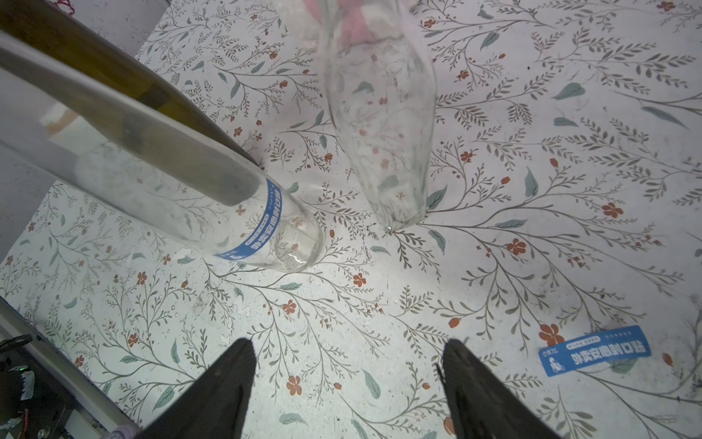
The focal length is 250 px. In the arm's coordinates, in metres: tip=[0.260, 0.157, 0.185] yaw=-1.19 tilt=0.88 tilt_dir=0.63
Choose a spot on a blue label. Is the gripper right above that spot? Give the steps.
Blue label: at (262, 222)
Where the gripper would land: (396, 334)
Offset right in the image ≈ -0.084 m
Offset up in the image ≈ 0.077 m
Image right, in the arm's axes = (cos(yaw), sin(yaw)) = (cos(-1.19), sin(-1.19)) = (0.372, -0.928)
Image up, in the arm's axes = (-sin(yaw), cos(yaw)) = (0.928, 0.372)
Move = offset right · image right + offset up · image up = -0.084 · (0.372, -0.928) + 0.077 · (0.928, 0.372) = (0.040, 0.107) m
Target = tip + move = (0.260, 0.157) + (0.040, 0.107) = (0.300, 0.264) m
Length of the move = √(0.040² + 0.107²) = 0.114 m
Lined up (within 0.02 m)? 0.114 ≥ 0.02, so no
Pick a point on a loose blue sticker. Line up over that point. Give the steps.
Loose blue sticker: at (595, 355)
Where the gripper would land: (396, 334)
Offset right in the image ≈ 0.167 m
Offset up in the image ≈ -0.012 m
Image right, in the arm's axes = (cos(yaw), sin(yaw)) = (cos(-1.19), sin(-1.19)) = (0.372, -0.928)
Image up, in the arm's axes = (-sin(yaw), cos(yaw)) = (0.928, 0.372)
Move = offset right · image right + offset up · image up = 0.167 · (0.372, -0.928) + (-0.012) · (0.928, 0.372) = (0.051, -0.159) m
Target = tip + move = (0.260, 0.157) + (0.051, -0.159) = (0.311, -0.002) m
Length of the move = √(0.051² + (-0.159)²) = 0.167 m
Lined up already (within 0.02 m)? 0.167 ≥ 0.02, so no
